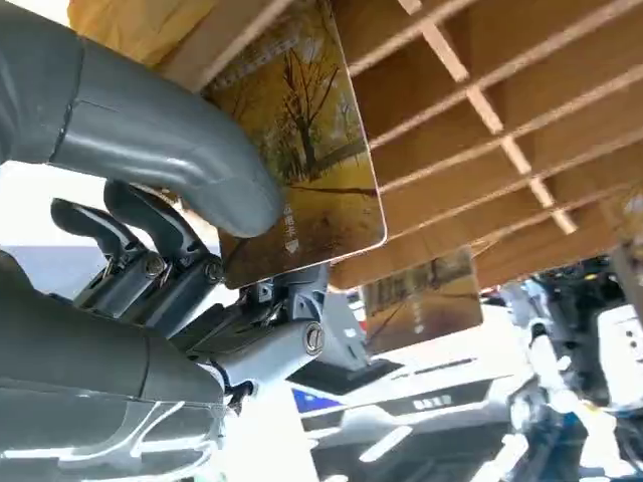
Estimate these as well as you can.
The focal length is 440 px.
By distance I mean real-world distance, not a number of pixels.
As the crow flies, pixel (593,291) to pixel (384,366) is 1.00 m.
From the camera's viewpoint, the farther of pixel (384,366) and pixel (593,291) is pixel (593,291).
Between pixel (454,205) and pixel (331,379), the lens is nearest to pixel (454,205).
